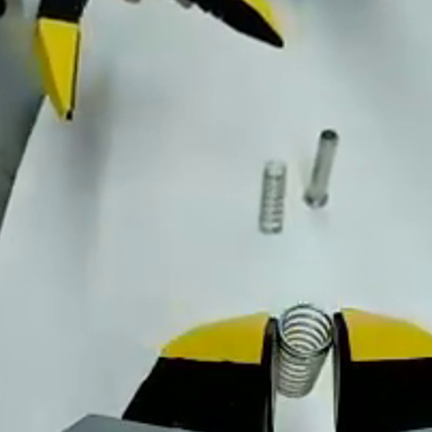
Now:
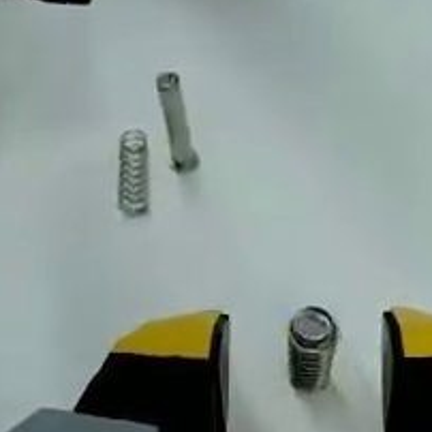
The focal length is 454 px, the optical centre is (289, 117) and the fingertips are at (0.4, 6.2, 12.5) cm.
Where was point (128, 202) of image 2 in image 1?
[266, 222]
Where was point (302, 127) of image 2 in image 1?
[414, 190]
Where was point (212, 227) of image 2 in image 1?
[331, 256]
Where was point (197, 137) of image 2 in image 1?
[329, 179]
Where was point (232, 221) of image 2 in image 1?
[347, 256]
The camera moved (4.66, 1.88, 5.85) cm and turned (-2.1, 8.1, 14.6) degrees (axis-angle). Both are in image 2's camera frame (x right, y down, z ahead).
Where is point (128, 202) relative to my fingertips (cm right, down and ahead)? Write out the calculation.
Same point in image 1: (266, 222)
Lens distortion: too large to triangulate
Depth by eye: about 22.6 cm
Right of the camera: about -8.5 cm
Down from the camera: about 4.5 cm
Offset = (right, down, depth) - fingertips = (-8.5, 4.5, 22.6) - (0.4, 6.2, 12.5) = (-8.9, -1.7, 10.1) cm
Between the fingers? no
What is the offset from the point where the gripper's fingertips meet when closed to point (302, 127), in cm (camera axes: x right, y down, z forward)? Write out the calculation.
Same point in image 1: (414, 190)
Lens distortion: too large to triangulate
Depth by eye: about 27.6 cm
Right of the camera = (x - centre x) * depth / focal length = (302 - 289) * 27.6 / 454 = 0.8 cm
Down from the camera = (y - centre y) * depth / focal length = (127 - 117) * 27.6 / 454 = 0.6 cm
Offset = (right, down, depth) - fingertips = (0.8, 0.6, 27.6) - (0.4, 6.2, 12.5) = (0.4, -5.6, 15.1) cm
Between the fingers? no
